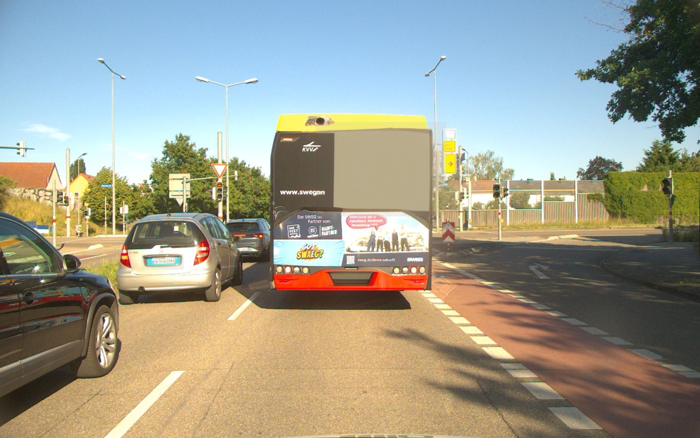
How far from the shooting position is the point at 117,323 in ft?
19.8

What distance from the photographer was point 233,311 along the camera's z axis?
948cm

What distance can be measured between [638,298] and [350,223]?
20.6 feet

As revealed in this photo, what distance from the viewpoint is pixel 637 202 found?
6499 centimetres

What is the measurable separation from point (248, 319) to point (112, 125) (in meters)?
40.0

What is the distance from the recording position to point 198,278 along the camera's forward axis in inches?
406

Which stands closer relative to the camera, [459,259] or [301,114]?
[301,114]

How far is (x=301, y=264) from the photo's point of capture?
9.08m

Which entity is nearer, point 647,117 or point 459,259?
point 647,117

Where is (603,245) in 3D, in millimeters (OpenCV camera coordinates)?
(11603, 1356, 27604)

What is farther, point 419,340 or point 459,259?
point 459,259

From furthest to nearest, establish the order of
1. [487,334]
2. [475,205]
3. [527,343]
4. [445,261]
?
[475,205] → [445,261] → [487,334] → [527,343]

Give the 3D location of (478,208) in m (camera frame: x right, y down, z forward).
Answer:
(13.72, -0.69, 65.78)

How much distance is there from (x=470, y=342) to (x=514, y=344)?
0.53m

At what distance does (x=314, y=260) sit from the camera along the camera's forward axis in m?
9.02

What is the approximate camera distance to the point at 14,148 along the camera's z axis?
114ft

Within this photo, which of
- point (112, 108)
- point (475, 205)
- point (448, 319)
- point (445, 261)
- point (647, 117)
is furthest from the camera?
point (475, 205)

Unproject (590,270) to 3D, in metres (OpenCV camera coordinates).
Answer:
(6.86, 1.53, 17.23)

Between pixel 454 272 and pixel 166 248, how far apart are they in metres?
8.39

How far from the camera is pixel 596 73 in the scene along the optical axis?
1459 cm

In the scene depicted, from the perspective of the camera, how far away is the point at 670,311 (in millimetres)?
9860

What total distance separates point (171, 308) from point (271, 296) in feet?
6.40

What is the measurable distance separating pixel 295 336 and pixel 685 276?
10.4 m
